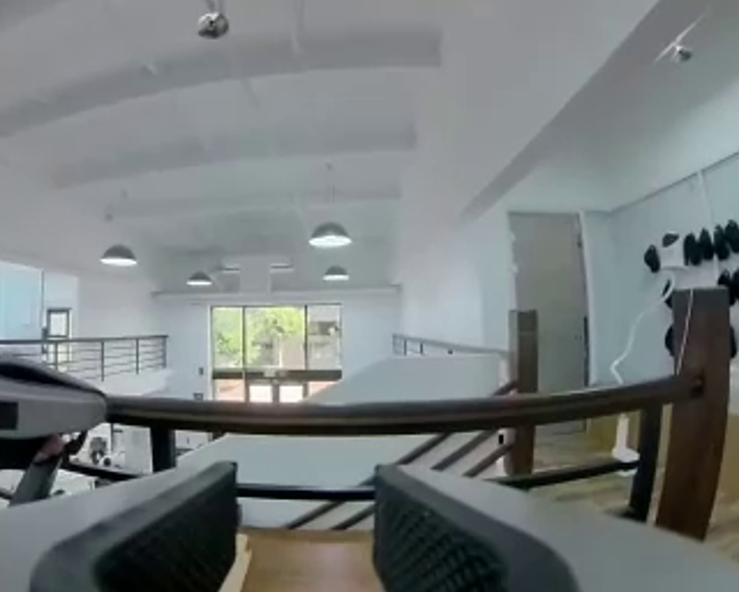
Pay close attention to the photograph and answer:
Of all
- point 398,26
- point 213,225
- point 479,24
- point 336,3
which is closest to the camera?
point 479,24

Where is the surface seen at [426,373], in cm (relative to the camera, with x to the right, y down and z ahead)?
(38.2, 51.3, 231.8)

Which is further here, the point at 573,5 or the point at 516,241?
the point at 516,241

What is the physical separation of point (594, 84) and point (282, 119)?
3298 millimetres

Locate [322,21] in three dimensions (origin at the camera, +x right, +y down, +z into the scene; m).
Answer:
(-0.323, -2.310, 2.469)

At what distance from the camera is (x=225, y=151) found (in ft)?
12.738

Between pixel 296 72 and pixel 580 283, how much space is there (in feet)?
11.710

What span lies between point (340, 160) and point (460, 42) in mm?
2250

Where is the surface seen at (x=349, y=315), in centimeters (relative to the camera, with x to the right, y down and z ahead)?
(-31.8, 32.8, 575.5)

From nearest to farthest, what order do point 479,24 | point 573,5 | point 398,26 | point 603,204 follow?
point 573,5, point 479,24, point 398,26, point 603,204

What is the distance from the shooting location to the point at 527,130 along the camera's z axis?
1758 mm

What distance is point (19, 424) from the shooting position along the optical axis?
0.454 ft

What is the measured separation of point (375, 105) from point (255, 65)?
4.629 feet

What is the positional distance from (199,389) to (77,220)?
349.9cm

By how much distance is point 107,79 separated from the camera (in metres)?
2.506

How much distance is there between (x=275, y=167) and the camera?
4339mm

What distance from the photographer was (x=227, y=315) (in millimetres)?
5475

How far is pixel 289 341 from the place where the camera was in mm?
5543

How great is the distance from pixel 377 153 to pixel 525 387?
333.3 cm

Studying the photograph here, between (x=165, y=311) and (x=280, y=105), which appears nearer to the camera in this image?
(x=280, y=105)

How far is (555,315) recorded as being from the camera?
3530 millimetres

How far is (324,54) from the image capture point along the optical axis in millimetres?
2834

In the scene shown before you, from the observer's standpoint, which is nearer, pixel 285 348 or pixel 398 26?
pixel 398 26
